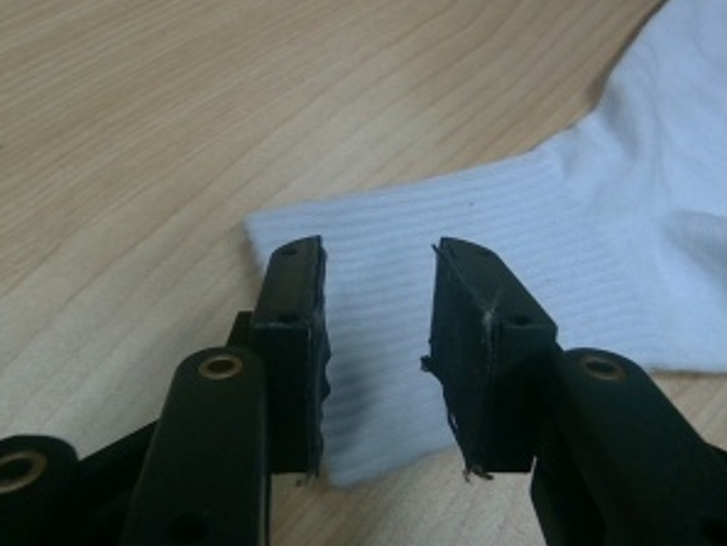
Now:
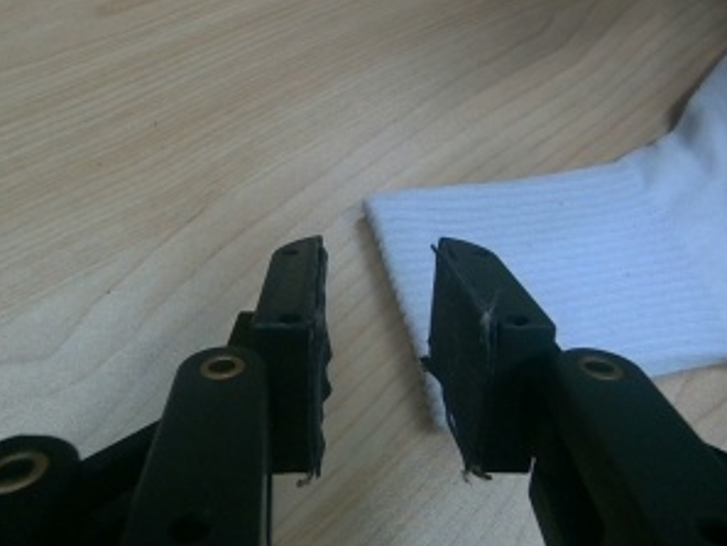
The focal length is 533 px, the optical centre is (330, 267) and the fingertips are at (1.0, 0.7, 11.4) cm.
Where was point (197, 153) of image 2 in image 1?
[50, 178]
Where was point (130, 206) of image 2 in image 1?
out of view
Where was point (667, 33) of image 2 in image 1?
out of view
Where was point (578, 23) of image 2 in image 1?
out of view
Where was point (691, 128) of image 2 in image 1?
[613, 106]
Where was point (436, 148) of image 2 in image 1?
[332, 150]
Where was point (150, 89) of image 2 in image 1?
out of view
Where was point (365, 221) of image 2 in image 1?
[247, 245]
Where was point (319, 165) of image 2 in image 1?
[195, 181]
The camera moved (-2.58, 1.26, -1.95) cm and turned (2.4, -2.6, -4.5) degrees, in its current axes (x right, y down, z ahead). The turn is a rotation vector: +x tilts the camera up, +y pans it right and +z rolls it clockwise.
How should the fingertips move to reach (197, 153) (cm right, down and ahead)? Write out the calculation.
Same point in image 1: (50, 178)
Lens distortion: small
Without the rotation = (50, 178) rotated by (-2.4, 2.6, 4.5) degrees = (89, 182)
Parallax in x = 89 - 197 = -108 px
Pixels from centre = 89 - 330 = -241 px
Depth = (focal length * move right - pixels from centre * move ahead) / parallax = (533 * (-2.58) - (-241) * (-1.95)) / (-108) = (-1375.14 - 469.95) / (-108) = -1845.09 / (-108) = 17.1 cm
Right of the camera = (x - centre x) * depth / focal length = (197 - 330) * 17.1 / 533 = -4.3 cm
Down from the camera = (y - centre y) * depth / focal length = (153 - 267) * 17.1 / 533 = -3.7 cm
Offset = (right, down, depth) - fingertips = (-4.3, -3.7, 17.1) - (1.0, 0.7, 11.4) = (-5.3, -4.4, 5.7) cm
Between the fingers? no
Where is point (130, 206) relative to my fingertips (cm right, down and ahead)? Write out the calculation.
Same point in image 1: out of view, so can't triangulate
Depth ≈ 16.0 cm
Right of the camera = (x - centre x) * depth / focal length = (130 - 330) * 16.0 / 533 = -6.0 cm
Down from the camera = (y - centre y) * depth / focal length = (206 - 267) * 16.0 / 533 = -1.8 cm
Offset = (right, down, depth) - fingertips = (-6.0, -1.8, 16.0) - (1.0, 0.7, 11.4) = (-7.0, -2.5, 4.6) cm
Between the fingers? no
